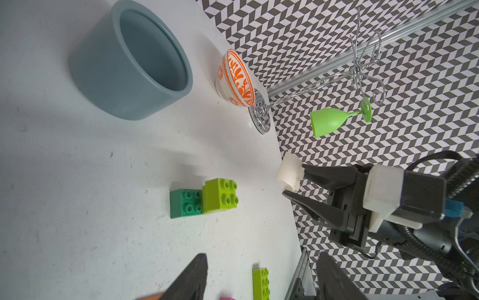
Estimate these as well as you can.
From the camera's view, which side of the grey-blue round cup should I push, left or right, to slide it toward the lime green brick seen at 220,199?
left

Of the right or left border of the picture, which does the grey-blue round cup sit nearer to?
left

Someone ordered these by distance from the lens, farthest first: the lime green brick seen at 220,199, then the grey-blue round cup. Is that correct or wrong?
correct

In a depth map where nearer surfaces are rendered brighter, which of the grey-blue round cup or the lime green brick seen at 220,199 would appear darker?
the lime green brick

